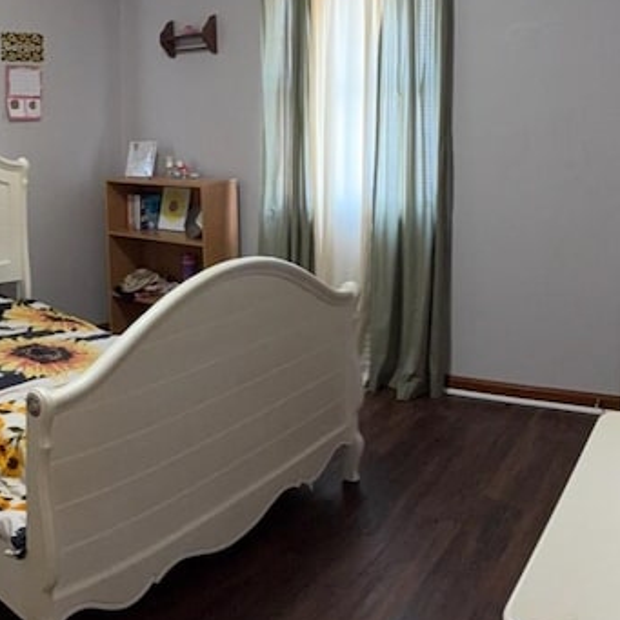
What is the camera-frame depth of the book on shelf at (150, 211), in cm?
560.9
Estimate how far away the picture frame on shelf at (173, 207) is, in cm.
545.5
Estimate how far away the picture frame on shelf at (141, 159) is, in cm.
569.3
